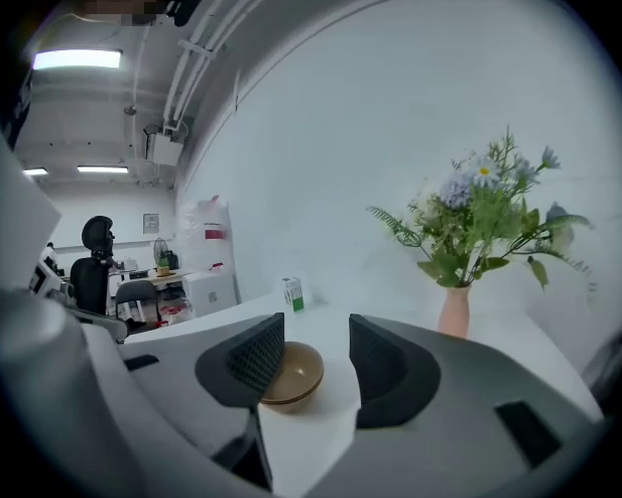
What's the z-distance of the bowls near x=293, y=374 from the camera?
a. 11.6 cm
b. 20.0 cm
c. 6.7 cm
b. 20.0 cm
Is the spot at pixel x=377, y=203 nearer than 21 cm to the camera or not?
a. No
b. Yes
a. No
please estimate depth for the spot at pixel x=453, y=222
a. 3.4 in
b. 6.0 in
b. 6.0 in
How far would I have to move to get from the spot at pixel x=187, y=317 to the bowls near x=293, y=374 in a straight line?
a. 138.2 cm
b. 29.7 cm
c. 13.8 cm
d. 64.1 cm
a. 138.2 cm
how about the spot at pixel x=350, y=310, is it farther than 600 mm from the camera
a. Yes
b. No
b. No
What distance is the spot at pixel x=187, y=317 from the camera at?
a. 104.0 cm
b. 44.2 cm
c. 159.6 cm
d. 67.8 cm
a. 104.0 cm
